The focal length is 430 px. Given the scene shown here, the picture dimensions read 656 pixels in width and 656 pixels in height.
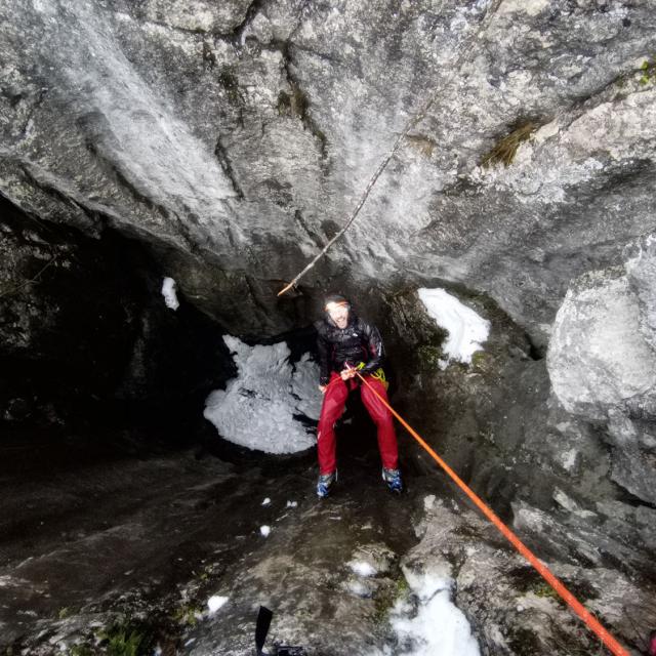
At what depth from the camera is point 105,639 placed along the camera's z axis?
3547 mm

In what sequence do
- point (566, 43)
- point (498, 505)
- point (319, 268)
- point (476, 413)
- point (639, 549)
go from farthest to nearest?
1. point (319, 268)
2. point (476, 413)
3. point (498, 505)
4. point (639, 549)
5. point (566, 43)

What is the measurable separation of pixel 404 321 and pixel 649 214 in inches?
161

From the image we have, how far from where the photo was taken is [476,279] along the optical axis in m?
5.88

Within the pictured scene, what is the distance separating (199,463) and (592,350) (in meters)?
6.95

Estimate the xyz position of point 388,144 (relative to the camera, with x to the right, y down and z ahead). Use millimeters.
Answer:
(678, -2046, 4828)

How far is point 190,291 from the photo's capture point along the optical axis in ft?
30.5

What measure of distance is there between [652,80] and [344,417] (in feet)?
25.1

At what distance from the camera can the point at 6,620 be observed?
146 inches

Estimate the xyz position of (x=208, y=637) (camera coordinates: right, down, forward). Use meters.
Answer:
(-1.01, 2.60, 3.66)

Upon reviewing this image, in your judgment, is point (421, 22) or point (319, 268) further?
point (319, 268)

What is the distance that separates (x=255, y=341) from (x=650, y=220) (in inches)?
336

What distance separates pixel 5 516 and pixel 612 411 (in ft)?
22.0

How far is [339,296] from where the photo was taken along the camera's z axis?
19.9 feet

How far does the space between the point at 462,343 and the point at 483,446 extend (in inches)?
59.5

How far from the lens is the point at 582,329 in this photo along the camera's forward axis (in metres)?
4.39

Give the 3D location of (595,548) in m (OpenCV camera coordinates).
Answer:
(2.58, 2.14, 4.20)

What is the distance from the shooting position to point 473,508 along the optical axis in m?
5.11

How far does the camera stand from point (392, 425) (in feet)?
19.8

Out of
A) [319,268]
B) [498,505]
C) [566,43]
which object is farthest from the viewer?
[319,268]

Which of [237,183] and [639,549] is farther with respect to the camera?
[237,183]

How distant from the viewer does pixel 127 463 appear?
712 cm

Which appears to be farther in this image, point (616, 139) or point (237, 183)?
point (237, 183)
